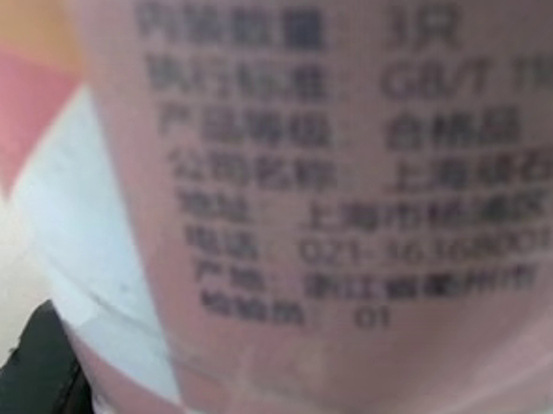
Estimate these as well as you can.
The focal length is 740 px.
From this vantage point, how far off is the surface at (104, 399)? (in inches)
It's 2.5 inches away.

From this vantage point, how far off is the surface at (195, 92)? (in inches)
It's about 1.8 inches away.

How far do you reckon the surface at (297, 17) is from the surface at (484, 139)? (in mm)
Straight line: 14 millimeters.

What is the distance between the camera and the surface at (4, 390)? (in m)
The camera is 0.067 meters from the surface at (4, 390).

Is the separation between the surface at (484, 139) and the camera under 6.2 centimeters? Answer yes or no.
Yes

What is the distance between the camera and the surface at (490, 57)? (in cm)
It's 4.2 centimeters away.

